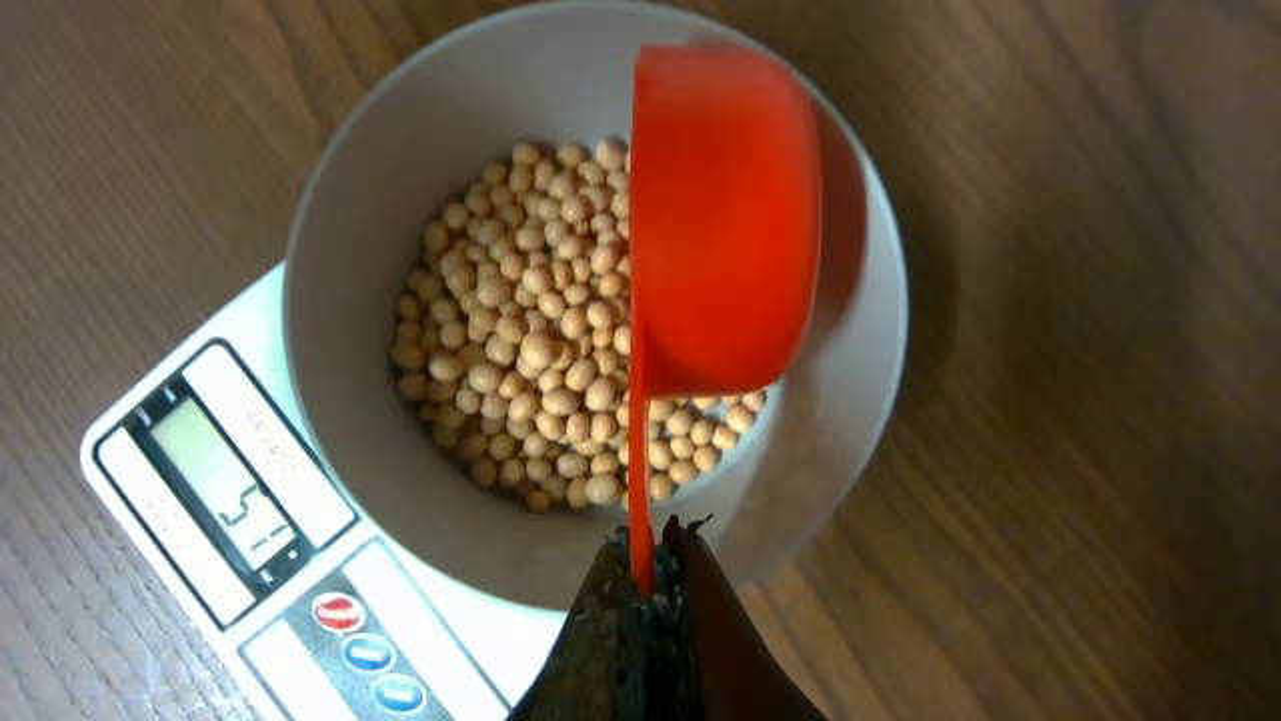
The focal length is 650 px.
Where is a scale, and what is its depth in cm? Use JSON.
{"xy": [353, 637], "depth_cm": 18.3}
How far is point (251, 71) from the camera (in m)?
0.212
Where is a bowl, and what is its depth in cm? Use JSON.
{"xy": [523, 79], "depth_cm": 14.0}
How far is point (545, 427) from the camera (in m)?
0.152
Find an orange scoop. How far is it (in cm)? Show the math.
Location: (727, 181)
Endpoints: (634, 320), (808, 321)
Apparent size = √((808 - 634)² + (321 - 320)²) = 174 px
True size ≈ 2.8 cm
Depth = focal length × true size / apparent size = 650 × 2.8 / 174 = 10.5 cm
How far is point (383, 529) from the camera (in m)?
0.119
